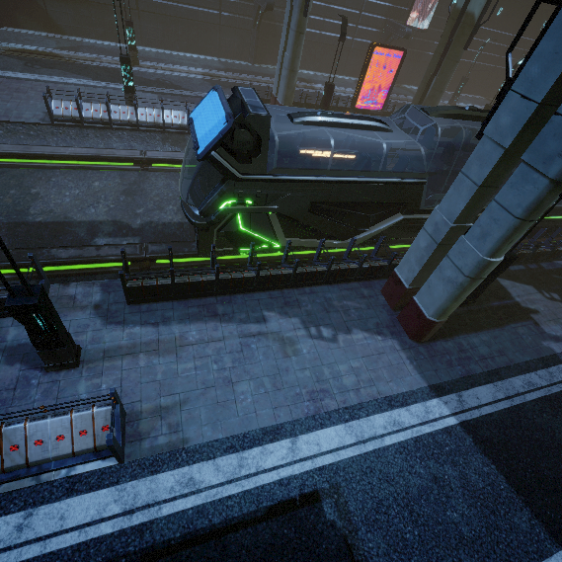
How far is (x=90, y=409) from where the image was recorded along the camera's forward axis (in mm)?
6367

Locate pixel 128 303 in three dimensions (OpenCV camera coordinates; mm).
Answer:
(-4227, 620, 8897)

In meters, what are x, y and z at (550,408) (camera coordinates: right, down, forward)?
(7.86, 3.70, 9.19)

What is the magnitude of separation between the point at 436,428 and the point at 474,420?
49.5 inches

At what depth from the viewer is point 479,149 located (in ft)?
23.2

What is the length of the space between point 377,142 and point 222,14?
71.6 feet

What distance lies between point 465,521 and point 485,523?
1.53 ft

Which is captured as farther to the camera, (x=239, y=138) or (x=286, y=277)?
(x=286, y=277)

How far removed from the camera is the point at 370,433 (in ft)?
25.5

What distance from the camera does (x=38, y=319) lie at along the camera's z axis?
6.51m

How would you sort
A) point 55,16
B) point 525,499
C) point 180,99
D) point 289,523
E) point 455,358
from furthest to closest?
point 55,16, point 180,99, point 455,358, point 525,499, point 289,523

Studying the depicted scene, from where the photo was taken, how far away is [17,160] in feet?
44.8

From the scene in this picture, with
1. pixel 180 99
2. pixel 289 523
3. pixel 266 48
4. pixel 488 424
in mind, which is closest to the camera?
pixel 289 523

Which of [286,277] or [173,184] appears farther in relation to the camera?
[173,184]

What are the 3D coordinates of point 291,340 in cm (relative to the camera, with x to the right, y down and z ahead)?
(32, 169, 913)

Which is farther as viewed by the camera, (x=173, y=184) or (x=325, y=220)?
(x=173, y=184)

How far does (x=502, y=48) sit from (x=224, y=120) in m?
40.8

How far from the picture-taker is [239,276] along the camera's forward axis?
941cm

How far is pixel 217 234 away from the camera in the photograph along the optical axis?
1030 cm

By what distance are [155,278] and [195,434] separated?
4.00m

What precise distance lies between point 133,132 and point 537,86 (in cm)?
1615

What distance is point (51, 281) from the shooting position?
10135 mm

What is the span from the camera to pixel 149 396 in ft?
24.4
